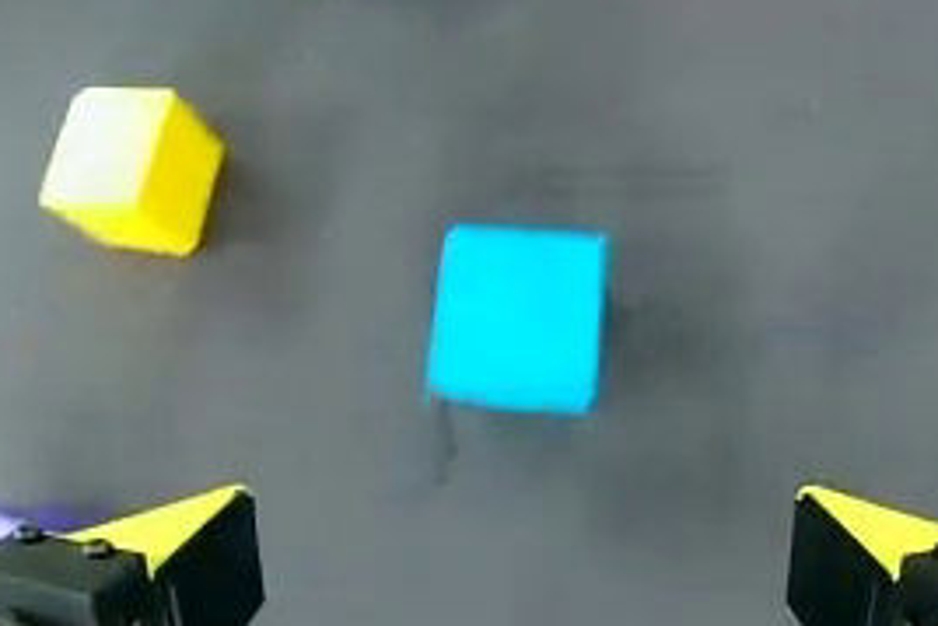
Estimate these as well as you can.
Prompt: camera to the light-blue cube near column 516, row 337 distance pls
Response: Somewhere near 5.3 inches.

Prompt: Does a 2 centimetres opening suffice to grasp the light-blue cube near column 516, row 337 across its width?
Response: nope

